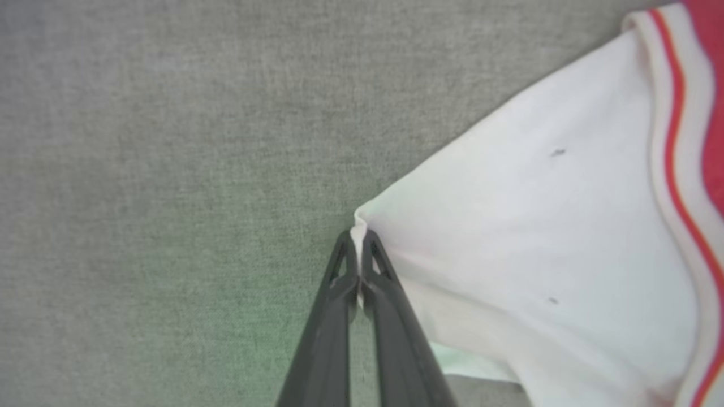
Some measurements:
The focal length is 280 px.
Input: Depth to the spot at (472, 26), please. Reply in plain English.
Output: Its depth is about 102 millimetres.
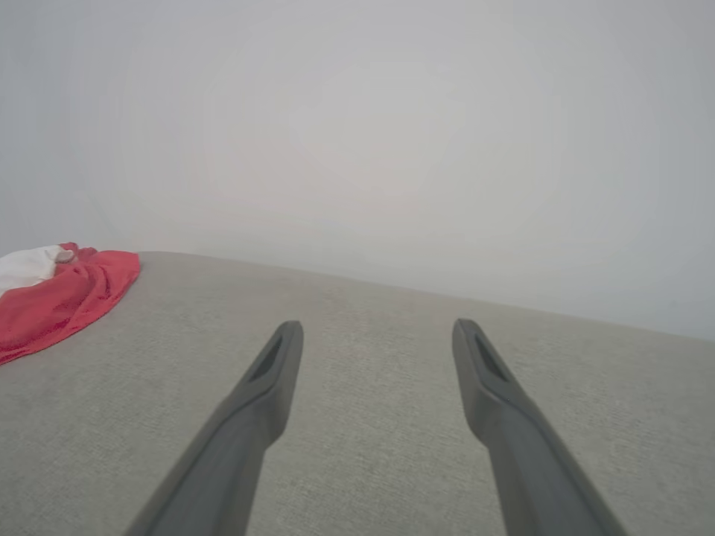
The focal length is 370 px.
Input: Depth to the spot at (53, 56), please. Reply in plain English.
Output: Its depth is about 665 millimetres.
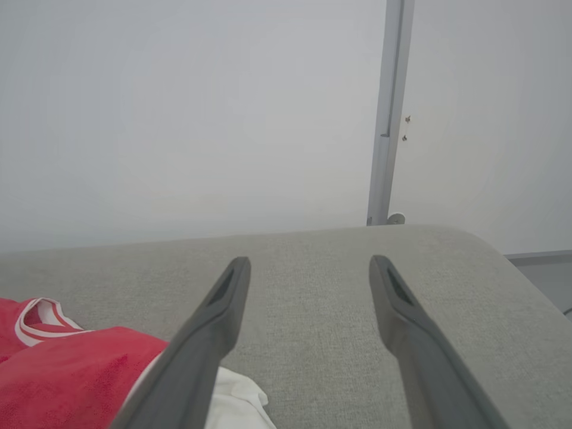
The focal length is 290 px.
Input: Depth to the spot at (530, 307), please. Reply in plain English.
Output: Its depth is about 308 millimetres.
